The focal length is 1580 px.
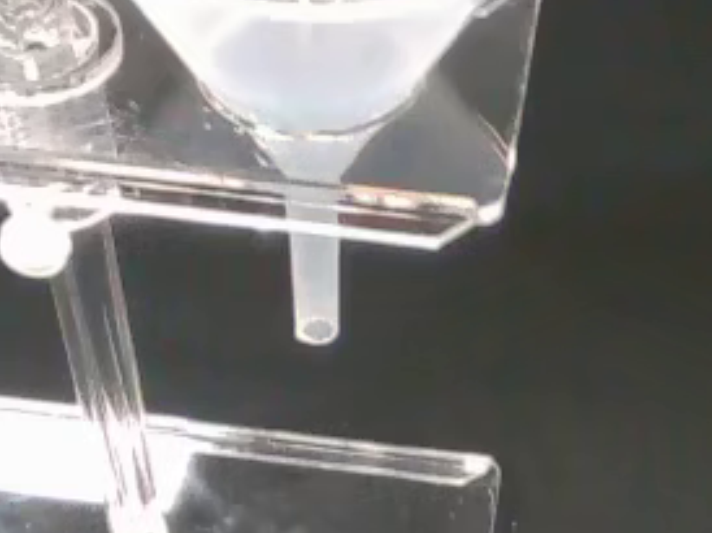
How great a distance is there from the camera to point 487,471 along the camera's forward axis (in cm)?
48.1

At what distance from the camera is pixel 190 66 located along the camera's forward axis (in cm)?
30.9

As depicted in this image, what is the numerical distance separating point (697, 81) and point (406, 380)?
0.619 ft

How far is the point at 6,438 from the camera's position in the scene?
49.2cm

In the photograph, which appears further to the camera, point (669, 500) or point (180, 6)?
point (669, 500)

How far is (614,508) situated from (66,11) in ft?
0.760

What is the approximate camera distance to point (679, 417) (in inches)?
19.50

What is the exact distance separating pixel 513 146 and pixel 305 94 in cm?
4.1

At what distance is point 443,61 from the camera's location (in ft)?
1.052

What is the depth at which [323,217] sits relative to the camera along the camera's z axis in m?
0.298

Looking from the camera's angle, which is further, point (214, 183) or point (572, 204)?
point (572, 204)

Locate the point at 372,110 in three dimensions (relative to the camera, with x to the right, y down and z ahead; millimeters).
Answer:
(3, -29, 302)

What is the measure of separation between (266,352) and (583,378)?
4.07 inches

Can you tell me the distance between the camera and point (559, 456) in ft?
1.590

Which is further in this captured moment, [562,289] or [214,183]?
[562,289]

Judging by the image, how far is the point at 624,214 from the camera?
1.837 feet

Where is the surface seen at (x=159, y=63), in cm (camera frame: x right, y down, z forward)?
(-3.9, -4.0, 32.2)

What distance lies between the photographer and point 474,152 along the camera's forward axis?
0.992 feet

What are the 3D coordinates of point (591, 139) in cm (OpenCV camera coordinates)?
(8.7, -4.7, 58.9)

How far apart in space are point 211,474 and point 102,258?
0.130 m

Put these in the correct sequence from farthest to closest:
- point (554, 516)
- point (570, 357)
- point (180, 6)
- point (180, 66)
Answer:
point (570, 357) > point (554, 516) > point (180, 66) > point (180, 6)

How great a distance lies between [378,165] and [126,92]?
54 millimetres

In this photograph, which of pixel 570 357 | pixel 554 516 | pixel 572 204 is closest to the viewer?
pixel 554 516
